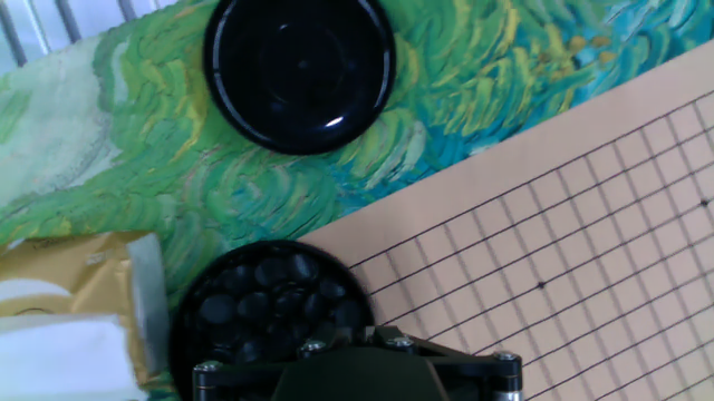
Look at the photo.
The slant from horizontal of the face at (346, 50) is 12°.
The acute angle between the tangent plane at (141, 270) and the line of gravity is 3°.
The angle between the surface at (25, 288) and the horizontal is 22°.
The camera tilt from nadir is 2°.
